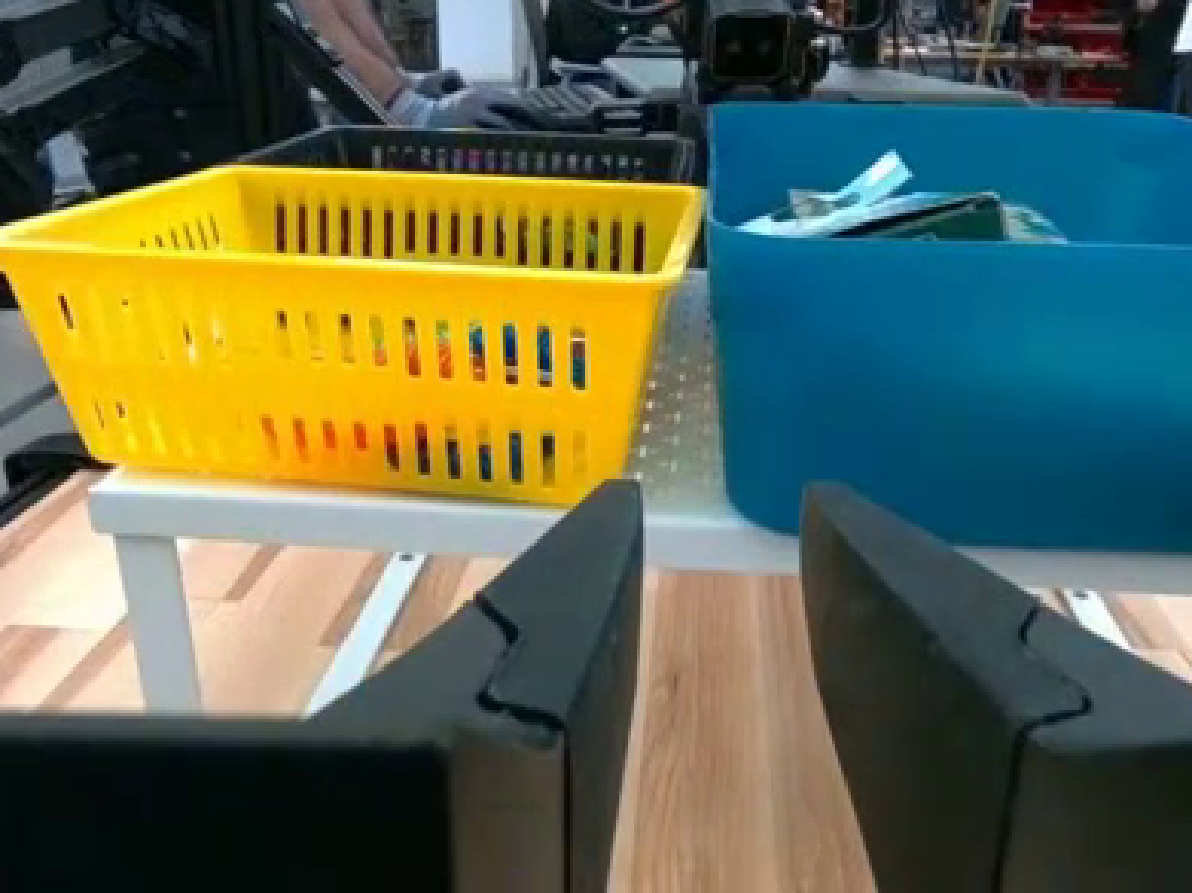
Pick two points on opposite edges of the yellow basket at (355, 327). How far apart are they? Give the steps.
Real span ≈ 13.7 cm
Edges: (28, 317), (649, 345)
Apparent span = sqrt((649 - 28)^2 + (345 - 317)^2) = 622 px
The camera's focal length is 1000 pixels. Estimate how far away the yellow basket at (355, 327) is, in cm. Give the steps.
Distance from the camera = focal length * real span / apparent span = 1000 * 13.7 / 622 = 22.0 cm
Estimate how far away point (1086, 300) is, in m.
0.182
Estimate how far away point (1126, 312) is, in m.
0.182
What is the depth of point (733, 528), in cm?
21.8
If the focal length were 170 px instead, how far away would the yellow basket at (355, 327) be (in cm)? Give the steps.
Distance from the camera = focal length * real span / apparent span = 170 * 13.7 / 622 = 3.7 cm
